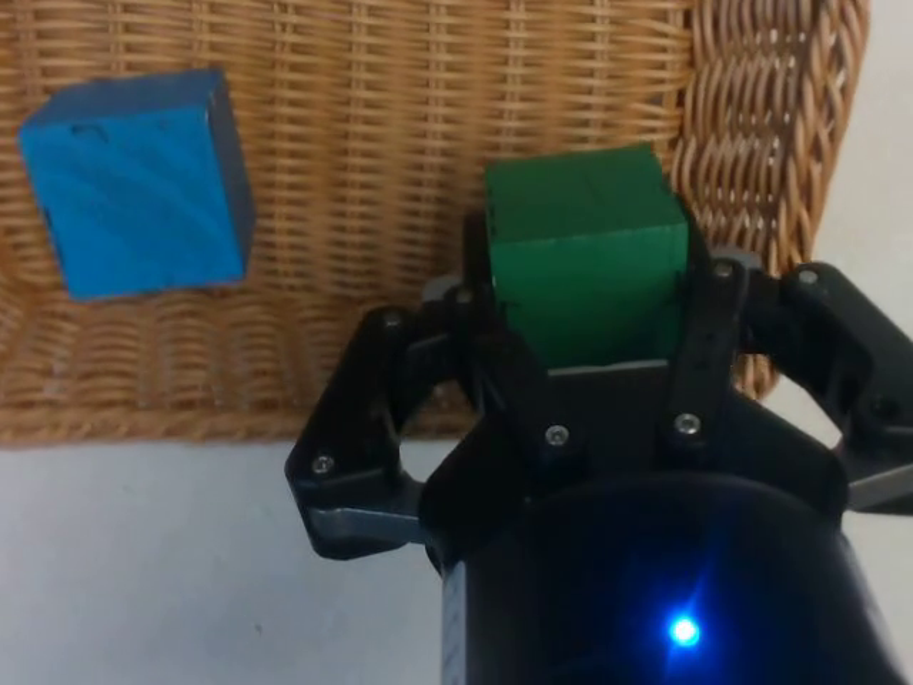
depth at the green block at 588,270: 18.5cm.
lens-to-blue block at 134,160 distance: 23.2cm.
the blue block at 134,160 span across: 6.1cm.
